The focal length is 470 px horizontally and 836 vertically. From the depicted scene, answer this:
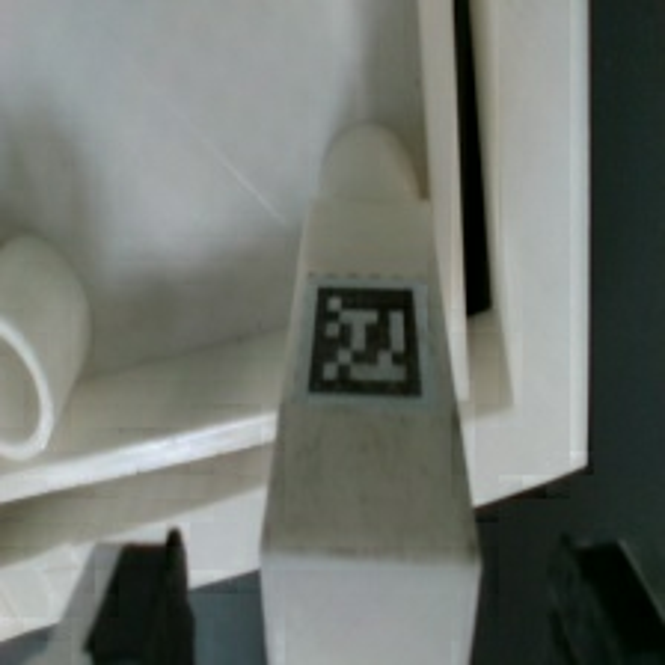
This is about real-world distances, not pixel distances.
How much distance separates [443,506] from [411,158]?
8.2 centimetres

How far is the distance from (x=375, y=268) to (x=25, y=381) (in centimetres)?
12.1

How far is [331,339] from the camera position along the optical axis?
0.092 meters

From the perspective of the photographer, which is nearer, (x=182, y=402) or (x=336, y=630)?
(x=336, y=630)

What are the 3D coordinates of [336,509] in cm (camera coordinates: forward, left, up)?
(7.2, 0.0, -1.6)

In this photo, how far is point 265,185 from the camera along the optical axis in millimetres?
148

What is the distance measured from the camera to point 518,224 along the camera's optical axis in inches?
4.65

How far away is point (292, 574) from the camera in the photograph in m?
0.070

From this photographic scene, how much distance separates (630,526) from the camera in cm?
18.7

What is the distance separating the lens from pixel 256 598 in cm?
21.0

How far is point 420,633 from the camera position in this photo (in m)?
0.072

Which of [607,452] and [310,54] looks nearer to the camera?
[310,54]

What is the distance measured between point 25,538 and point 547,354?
0.598 feet

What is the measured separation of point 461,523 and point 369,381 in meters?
0.023

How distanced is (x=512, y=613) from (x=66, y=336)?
18.7cm

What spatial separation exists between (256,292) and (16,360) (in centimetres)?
7.8

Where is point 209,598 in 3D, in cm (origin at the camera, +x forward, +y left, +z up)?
(21.0, 5.7, -6.8)

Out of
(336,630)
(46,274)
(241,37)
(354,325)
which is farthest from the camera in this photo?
(46,274)

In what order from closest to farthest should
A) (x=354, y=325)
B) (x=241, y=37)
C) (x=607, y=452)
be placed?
(x=354, y=325), (x=241, y=37), (x=607, y=452)

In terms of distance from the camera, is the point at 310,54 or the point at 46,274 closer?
the point at 310,54

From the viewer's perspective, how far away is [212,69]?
13.7 cm

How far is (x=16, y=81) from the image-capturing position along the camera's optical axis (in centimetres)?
14.1

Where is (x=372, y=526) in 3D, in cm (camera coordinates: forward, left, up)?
(7.0, -0.5, -1.7)
